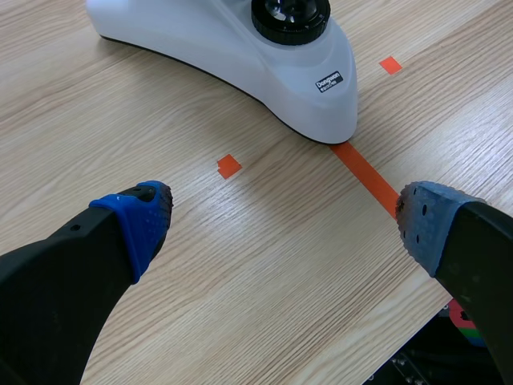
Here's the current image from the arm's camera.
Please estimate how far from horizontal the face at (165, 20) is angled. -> around 42°
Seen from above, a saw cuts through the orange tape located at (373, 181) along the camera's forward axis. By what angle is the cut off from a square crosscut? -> around 54°
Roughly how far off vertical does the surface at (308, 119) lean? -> around 18°
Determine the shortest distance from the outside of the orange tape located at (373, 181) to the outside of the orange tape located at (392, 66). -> around 0.105 metres
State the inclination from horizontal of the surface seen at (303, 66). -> around 32°
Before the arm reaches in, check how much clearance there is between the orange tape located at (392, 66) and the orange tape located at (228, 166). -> around 0.196 metres
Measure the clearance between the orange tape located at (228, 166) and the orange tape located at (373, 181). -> around 0.088 metres
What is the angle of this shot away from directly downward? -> around 22°
